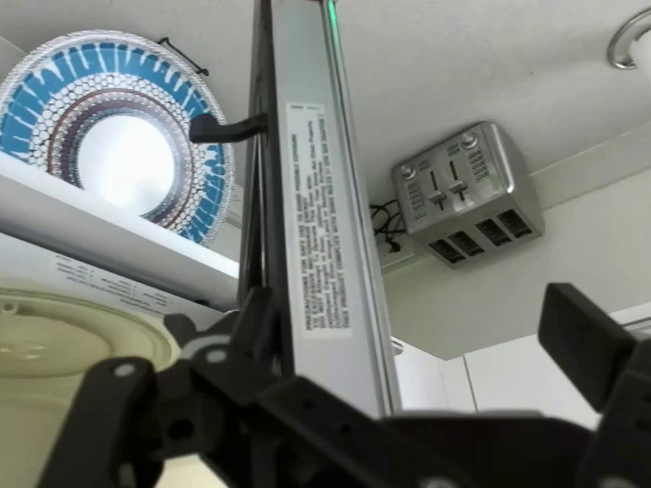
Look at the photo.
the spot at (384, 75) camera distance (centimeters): 95.1
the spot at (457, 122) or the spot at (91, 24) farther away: spot at (457, 122)
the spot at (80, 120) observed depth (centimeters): 75.4
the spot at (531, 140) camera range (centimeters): 115.7
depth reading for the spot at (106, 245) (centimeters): 43.4
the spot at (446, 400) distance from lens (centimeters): 87.6
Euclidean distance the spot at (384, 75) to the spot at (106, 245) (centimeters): 68.1
